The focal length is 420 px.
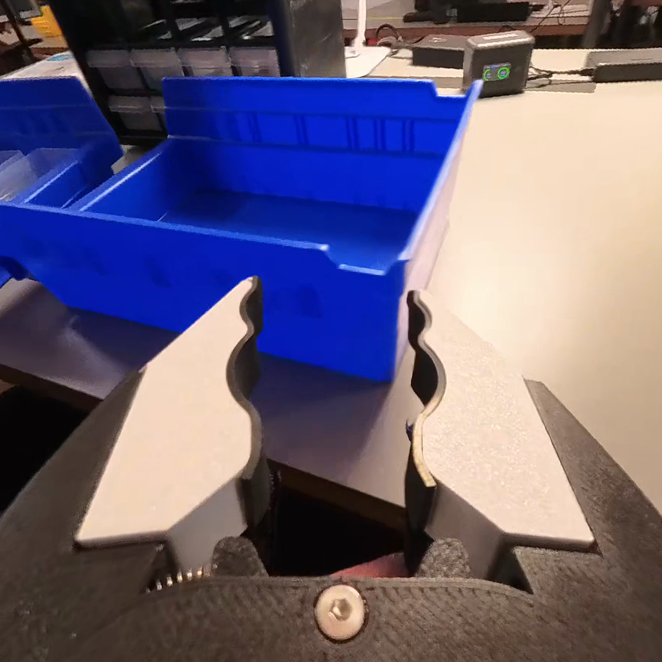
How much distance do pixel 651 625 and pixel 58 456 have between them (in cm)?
9.3

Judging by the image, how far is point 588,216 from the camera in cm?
33.6

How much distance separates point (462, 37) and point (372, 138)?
18.10 inches

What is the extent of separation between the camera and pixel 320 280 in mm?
196

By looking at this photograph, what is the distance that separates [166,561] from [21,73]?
1156 mm

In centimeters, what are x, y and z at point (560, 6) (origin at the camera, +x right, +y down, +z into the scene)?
(86.2, -121.3, 152.1)

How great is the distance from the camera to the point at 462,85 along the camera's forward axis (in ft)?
1.778

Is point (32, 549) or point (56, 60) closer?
point (32, 549)

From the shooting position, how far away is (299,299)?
0.700ft

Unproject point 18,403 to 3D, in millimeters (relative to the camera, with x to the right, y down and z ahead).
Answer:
(-372, 87, 510)

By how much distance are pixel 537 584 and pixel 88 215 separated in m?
0.252

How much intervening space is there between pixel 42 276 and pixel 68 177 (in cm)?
15.2

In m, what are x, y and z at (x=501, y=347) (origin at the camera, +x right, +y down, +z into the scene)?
(0.106, 0.010, 0.255)

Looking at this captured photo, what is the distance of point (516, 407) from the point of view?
3.37 inches

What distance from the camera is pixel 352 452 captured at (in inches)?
8.64

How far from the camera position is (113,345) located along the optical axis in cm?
29.5

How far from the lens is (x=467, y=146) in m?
0.444

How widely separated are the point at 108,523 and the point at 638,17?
2032mm

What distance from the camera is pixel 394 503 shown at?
0.200m
